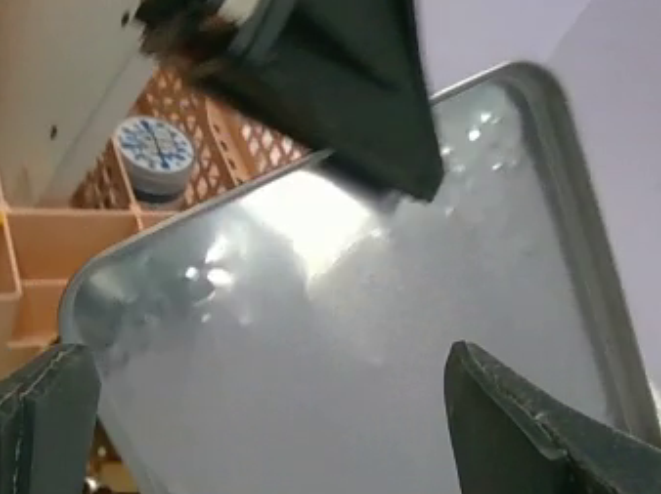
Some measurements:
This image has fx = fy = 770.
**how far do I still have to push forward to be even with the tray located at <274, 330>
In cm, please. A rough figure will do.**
6 centimeters

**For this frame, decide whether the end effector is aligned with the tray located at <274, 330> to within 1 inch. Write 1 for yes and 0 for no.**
0

